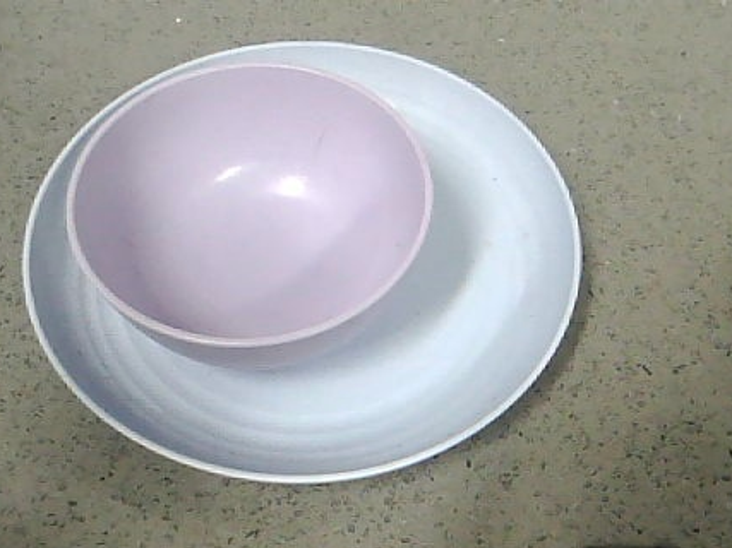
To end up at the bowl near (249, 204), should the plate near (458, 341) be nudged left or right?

left

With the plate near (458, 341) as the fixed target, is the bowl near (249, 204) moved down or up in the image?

down

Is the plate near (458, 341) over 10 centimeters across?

Yes

